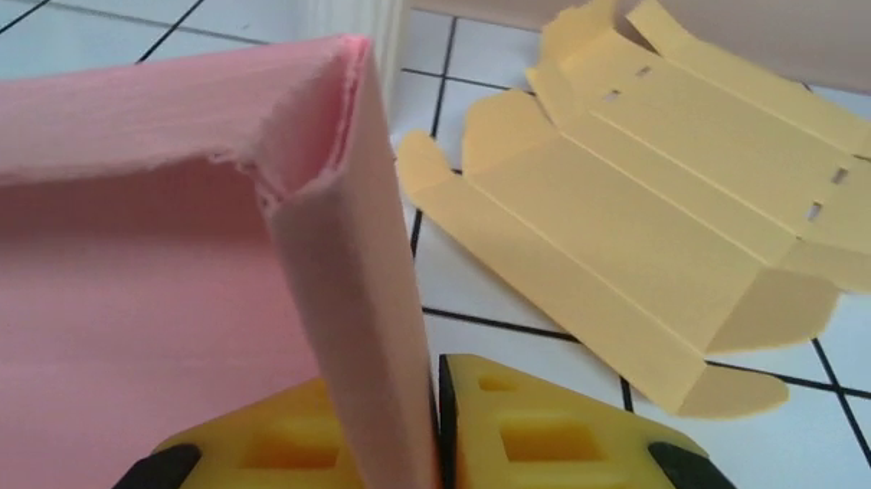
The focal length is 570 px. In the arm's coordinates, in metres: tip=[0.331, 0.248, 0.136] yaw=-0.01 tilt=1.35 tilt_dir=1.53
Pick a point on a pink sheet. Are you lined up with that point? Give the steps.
Pink sheet: pixel (124, 279)
Spot straight below the gripper: below the image
Error right in the image ≈ -0.063 m
Error up in the image ≈ 0.030 m
Image right, in the arm's axes = (cos(yaw), sin(yaw)) = (cos(-0.01), sin(-0.01)) = (1.000, -0.010)
Image up, in the arm's axes = (-sin(yaw), cos(yaw)) = (0.010, 1.000)
Move = error right × image right + error up × image up = -0.063 × (1.000, -0.010) + 0.030 × (0.010, 1.000) = (-0.063, 0.031) m
New position = tip + move = (0.331, 0.248) + (-0.063, 0.031) = (0.268, 0.279) m
Length of the move = √((-0.063)² + 0.031²) = 0.070 m
Lined up (within 0.02 m)? 0.070 ≥ 0.02, so no
